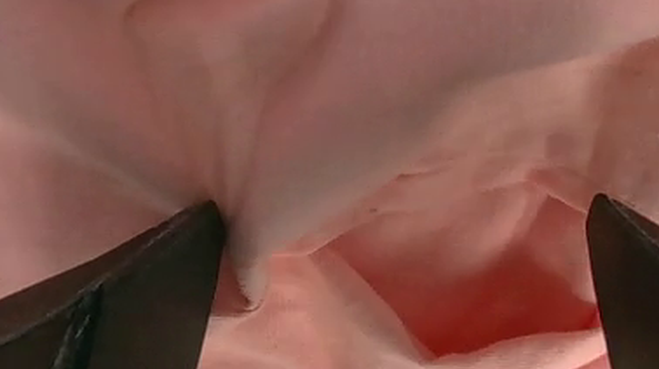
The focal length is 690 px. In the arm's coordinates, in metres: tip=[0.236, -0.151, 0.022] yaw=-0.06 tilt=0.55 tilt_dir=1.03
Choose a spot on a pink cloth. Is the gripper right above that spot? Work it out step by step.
Pink cloth: pixel (403, 93)
Spot straight below the gripper: (397, 215)
Offset right in the image ≈ -0.001 m
Offset up in the image ≈ 0.032 m
Image right, in the arm's axes = (cos(yaw), sin(yaw)) = (cos(-0.06), sin(-0.06)) = (0.998, -0.060)
Image up, in the arm's axes = (-sin(yaw), cos(yaw)) = (0.060, 0.998)
Move = offset right × image right + offset up × image up = -0.001 × (0.998, -0.060) + 0.032 × (0.060, 0.998) = (0.001, 0.032) m
New position = tip + move = (0.236, -0.151) + (0.001, 0.032) = (0.237, -0.119) m
Length of the move = √(0.001² + 0.032²) = 0.032 m
Lined up (within 0.02 m)? 0.032 ≥ 0.02, so no
